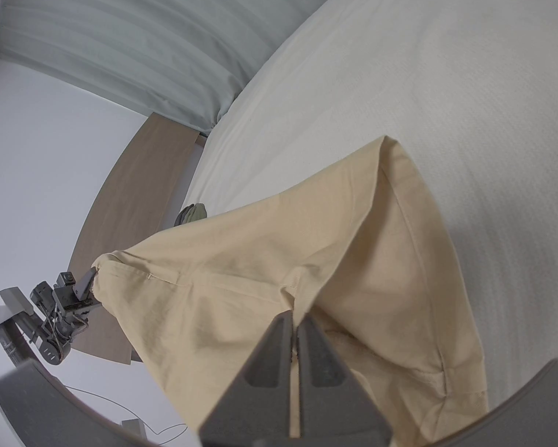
The actual distance between the spot at pixel (369, 96) and the spot at pixel (308, 123) is close to 92 millimetres.
In this image, the depth of the spot at pixel (432, 69) is roughly 94 millimetres.
distance from the spot at pixel (432, 69) to the spot at pixel (205, 126) is roughly 1469 millimetres
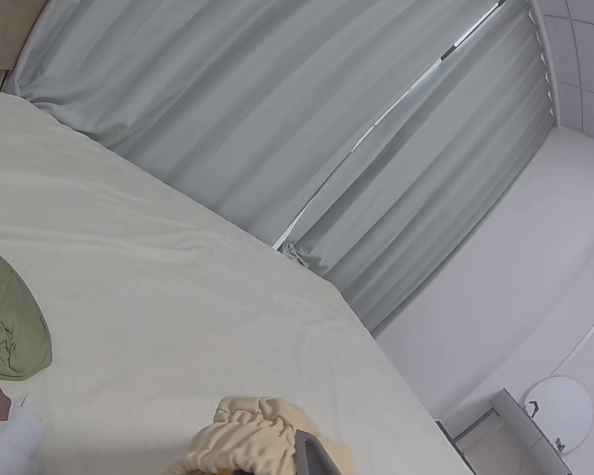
The actual distance between the spot at pixel (92, 309) and the spot at pixel (313, 337) is close to 614 millimetres.
In this image, the depth of the spot at pixel (313, 337) is roughly 766 millimetres.
distance from the spot at pixel (276, 86) to the spot at pixel (336, 263) is roughly 1089 millimetres
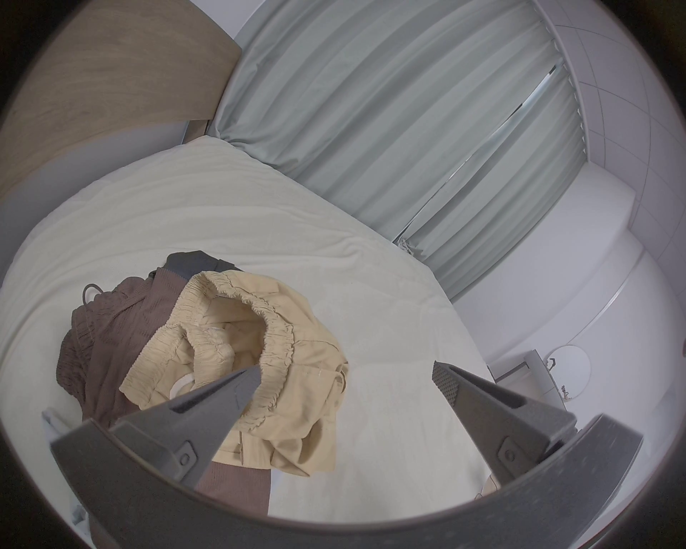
The actual distance between the spot at pixel (213, 268) and the spot at pixel (298, 316) is close to 172 millimetres.
In this image, the depth of the spot at pixel (303, 355) is roughly 156 millimetres.
distance from the spot at pixel (335, 154) to the spot at pixel (380, 196) is roughly 400 millimetres
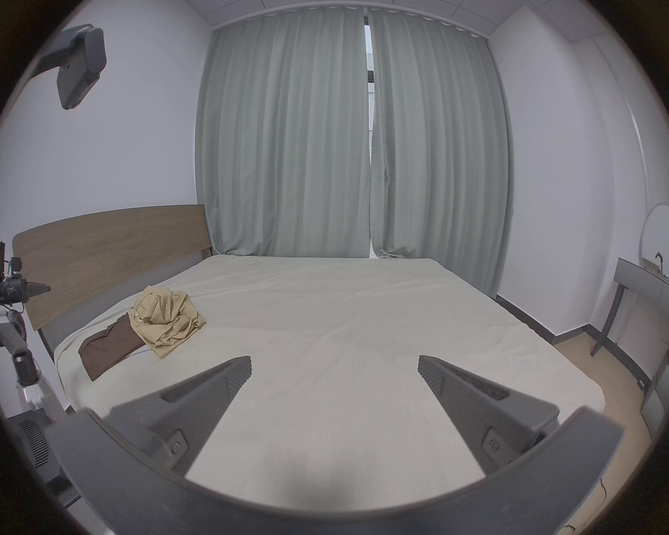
The actual distance between the spot at pixel (322, 204) and the spot at pixel (262, 156) is close to 629 millimetres.
In this image, the depth of the spot at pixel (474, 246) is roughly 1328 millimetres.
distance from the spot at pixel (474, 246) to the spot at pixel (245, 178) is roughly 2018 millimetres
